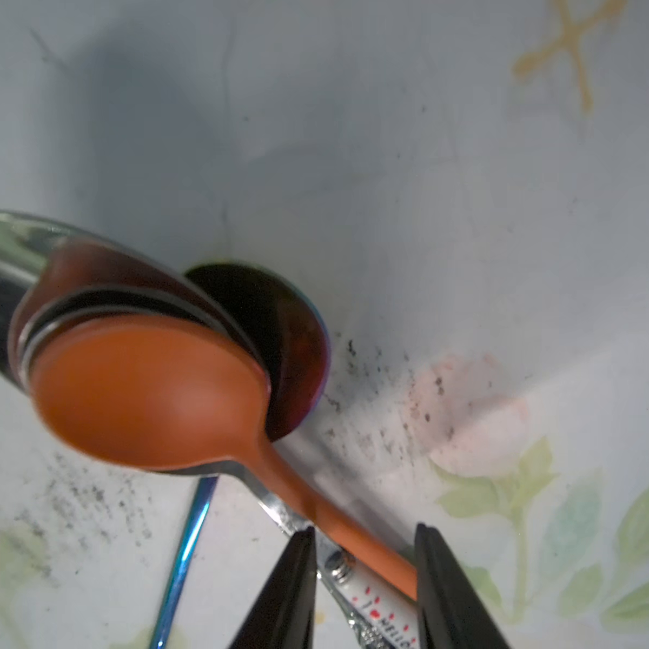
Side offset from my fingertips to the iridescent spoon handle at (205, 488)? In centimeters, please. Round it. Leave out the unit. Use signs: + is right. -4
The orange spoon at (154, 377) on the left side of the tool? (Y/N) Y
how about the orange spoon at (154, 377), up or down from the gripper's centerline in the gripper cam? up
